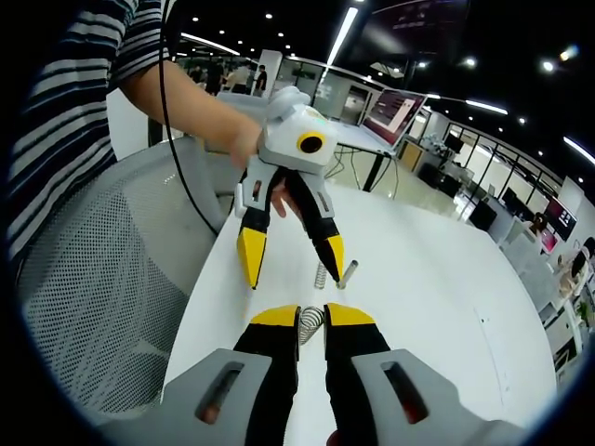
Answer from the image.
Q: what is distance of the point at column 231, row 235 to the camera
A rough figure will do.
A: Maybe 0.33m.
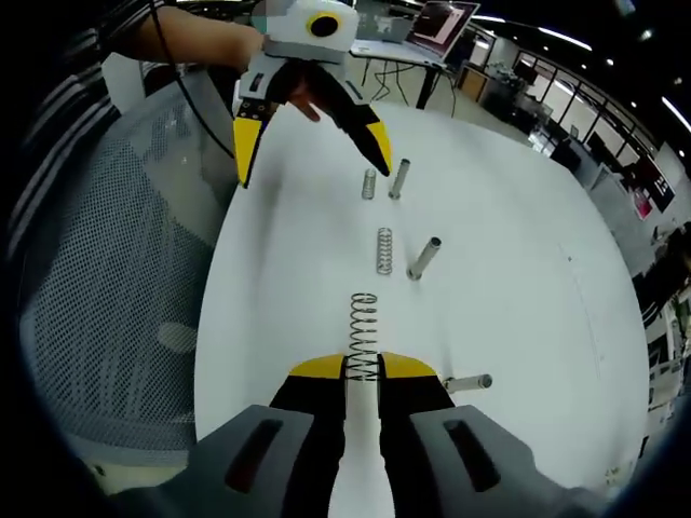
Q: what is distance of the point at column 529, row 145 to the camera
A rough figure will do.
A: Maybe 3.13m.
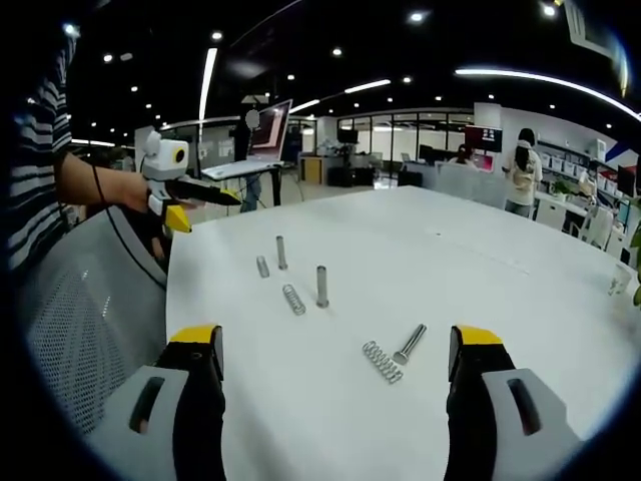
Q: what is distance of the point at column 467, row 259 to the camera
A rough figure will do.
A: Maybe 0.38m.
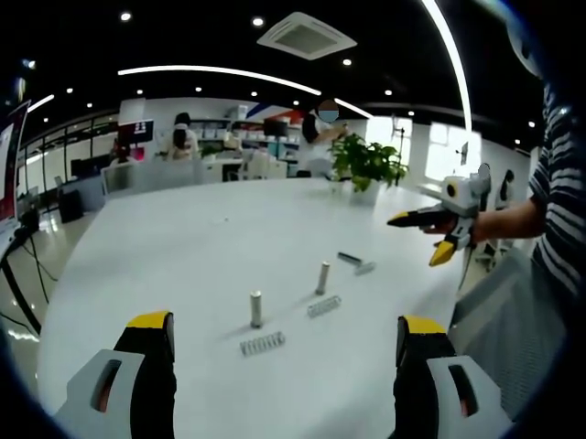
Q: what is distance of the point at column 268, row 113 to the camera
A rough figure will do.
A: Maybe 5.07m.
